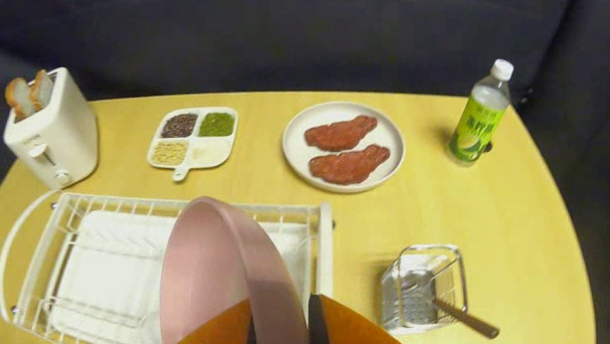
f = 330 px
Find a white toaster and give the pixel.

(x=51, y=130)

Depth-wise, how much farther is the surface at (x=219, y=104) than the surface at (x=139, y=153), in inches?

3.4 inches

Give a pixel on a white dish rack, and its distance along the optical axis in inches.

(x=85, y=265), 15.3 inches

Tell me the distance from the viewpoint to the white cap. I need it in inches.

14.9 inches

